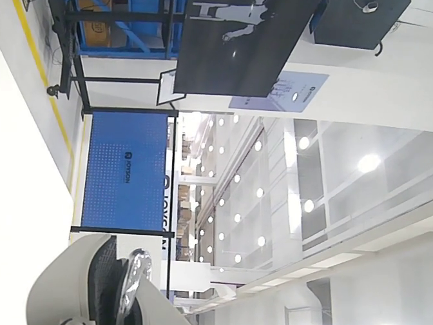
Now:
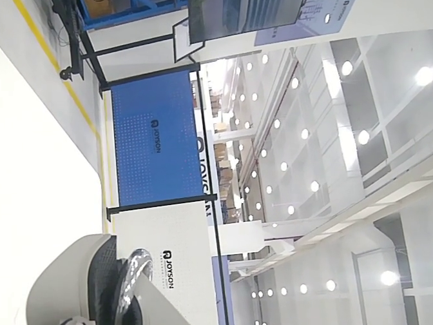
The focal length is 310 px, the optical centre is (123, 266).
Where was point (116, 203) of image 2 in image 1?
[78, 222]
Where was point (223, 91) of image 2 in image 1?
[195, 139]
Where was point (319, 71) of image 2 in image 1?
[280, 141]
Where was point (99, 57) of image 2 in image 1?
[87, 83]
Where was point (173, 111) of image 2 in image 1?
[146, 148]
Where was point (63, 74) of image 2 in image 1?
[50, 90]
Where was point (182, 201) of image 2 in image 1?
[142, 233]
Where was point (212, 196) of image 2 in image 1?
[170, 234]
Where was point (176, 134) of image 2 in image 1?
[146, 169]
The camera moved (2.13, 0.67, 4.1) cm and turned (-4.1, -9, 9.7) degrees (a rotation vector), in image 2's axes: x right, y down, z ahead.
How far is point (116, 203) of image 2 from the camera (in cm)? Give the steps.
Match in image 1: (78, 222)
Lens distortion: small
Without the rotation = (78, 222) rotated by (4.1, 9, -9.7) degrees = (118, 204)
Disparity in x = 118 - 116 = 2 px, too small to triangulate
Depth: about 331.8 cm
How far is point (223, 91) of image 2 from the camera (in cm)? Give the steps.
Match in image 1: (195, 139)
Lens distortion: small
Without the rotation = (195, 139) rotated by (4.1, 9, -9.7) degrees = (225, 90)
Disparity in x = 225 - 223 = 2 px, too small to triangulate
Depth: about 550.0 cm
